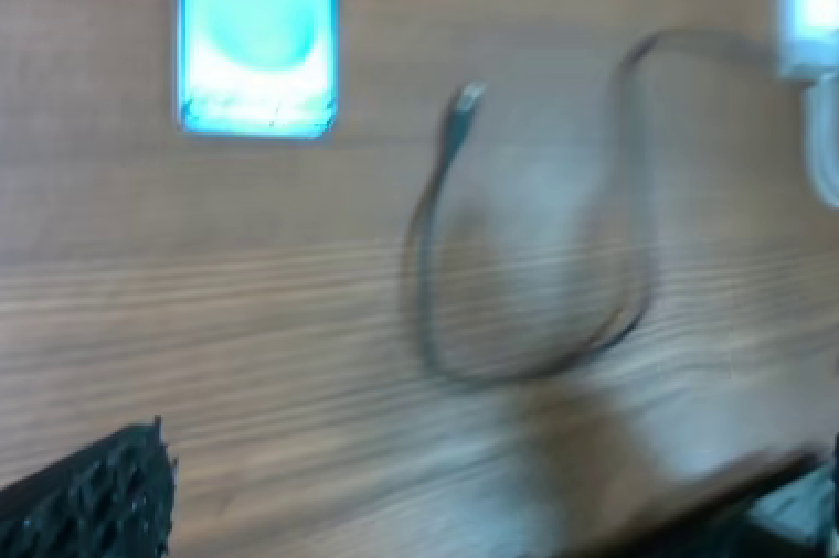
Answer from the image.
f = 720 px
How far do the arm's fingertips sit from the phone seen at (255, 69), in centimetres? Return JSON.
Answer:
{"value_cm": 29.4}
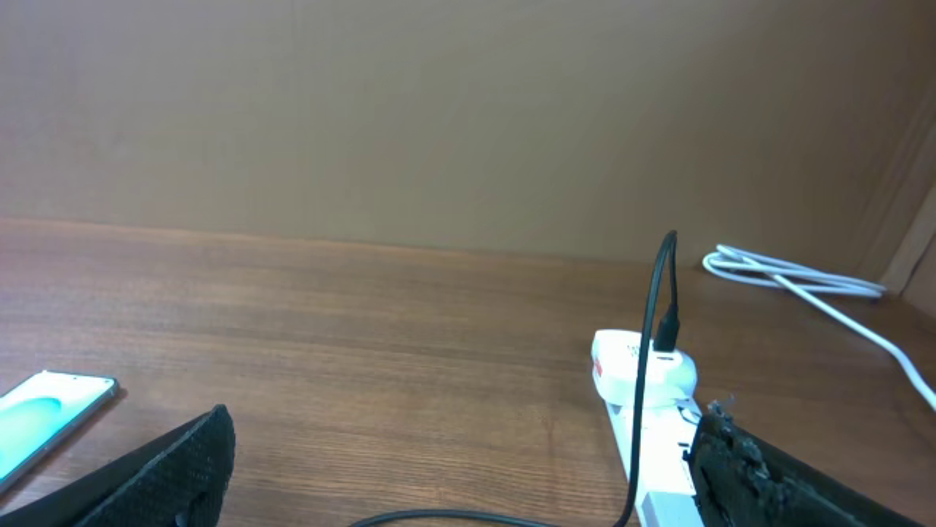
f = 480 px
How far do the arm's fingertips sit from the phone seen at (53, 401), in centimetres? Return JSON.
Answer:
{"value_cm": 38.8}
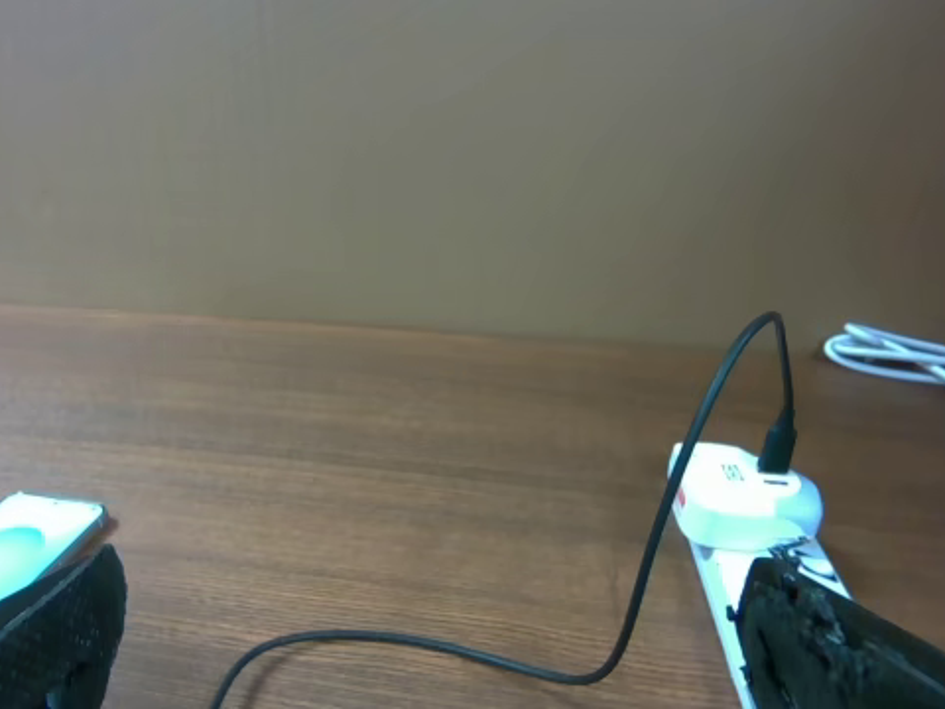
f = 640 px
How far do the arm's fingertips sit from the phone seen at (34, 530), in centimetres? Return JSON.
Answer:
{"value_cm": 35.2}
